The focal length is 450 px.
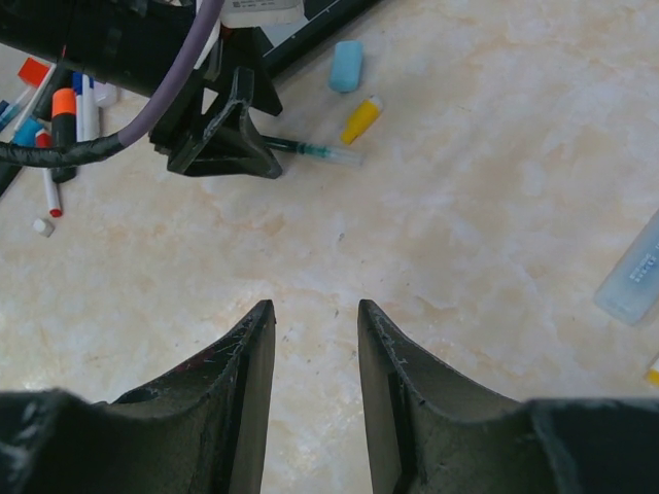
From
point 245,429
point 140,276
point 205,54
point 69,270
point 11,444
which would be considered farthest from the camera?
point 69,270

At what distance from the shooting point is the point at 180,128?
0.28 m

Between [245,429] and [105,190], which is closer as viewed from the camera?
[245,429]

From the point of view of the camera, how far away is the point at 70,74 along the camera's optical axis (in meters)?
0.49

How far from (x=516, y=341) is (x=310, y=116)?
9.15 inches

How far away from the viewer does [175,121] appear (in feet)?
0.90

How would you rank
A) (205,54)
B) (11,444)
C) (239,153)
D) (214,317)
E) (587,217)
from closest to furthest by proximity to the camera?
1. (11,444)
2. (205,54)
3. (587,217)
4. (239,153)
5. (214,317)

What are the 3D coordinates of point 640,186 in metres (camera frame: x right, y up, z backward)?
(0.189, 0.037, -0.268)

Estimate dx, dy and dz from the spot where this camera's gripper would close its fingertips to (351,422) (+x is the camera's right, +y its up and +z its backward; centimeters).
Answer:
(1.8, -9.1, -13.4)

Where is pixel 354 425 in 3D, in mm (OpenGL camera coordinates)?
(16, -114, -282)

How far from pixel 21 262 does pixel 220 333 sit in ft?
0.82

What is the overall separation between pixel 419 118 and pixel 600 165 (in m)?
0.12

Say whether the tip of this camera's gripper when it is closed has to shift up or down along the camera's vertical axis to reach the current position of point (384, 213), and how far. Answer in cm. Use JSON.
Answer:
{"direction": "up", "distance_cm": 4.5}

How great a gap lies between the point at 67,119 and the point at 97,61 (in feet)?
0.87

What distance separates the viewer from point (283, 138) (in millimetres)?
371

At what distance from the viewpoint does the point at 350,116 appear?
0.35 m

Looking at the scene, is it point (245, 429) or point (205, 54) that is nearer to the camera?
point (245, 429)

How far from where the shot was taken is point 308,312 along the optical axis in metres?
0.32

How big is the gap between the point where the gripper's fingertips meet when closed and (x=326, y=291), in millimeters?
168

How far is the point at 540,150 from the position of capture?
0.30 meters

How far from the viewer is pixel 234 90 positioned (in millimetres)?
245

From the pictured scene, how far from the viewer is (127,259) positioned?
390mm

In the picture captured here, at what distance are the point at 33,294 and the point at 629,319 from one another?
47.9 cm

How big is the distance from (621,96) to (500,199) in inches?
4.02

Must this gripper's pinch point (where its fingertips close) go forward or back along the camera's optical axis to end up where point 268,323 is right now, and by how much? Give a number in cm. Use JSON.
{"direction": "back", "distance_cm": 1.9}

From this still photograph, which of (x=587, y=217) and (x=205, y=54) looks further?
(x=587, y=217)

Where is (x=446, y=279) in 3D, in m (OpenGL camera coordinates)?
(0.076, -0.021, -0.291)
